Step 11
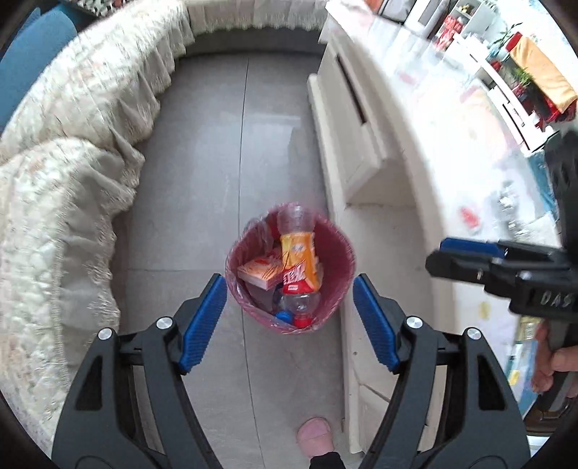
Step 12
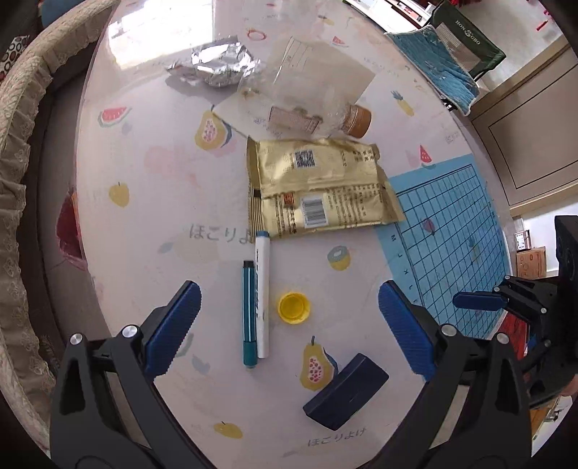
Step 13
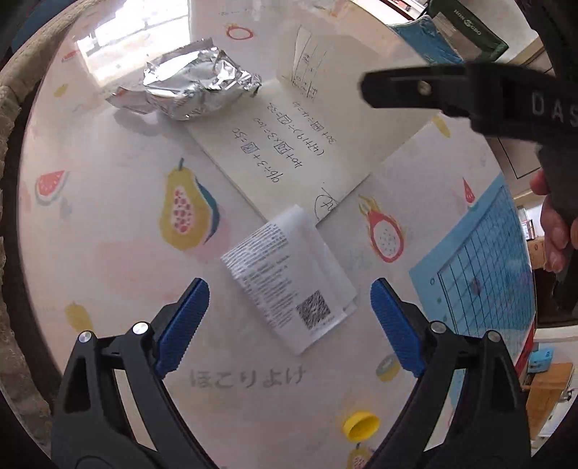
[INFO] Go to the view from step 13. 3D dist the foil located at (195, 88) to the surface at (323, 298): 18.1 cm
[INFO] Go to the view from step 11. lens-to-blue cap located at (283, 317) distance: 37.1 cm
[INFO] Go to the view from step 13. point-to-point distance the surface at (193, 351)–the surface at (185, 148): 14.3 cm
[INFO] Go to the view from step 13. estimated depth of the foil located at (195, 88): 13.5 cm
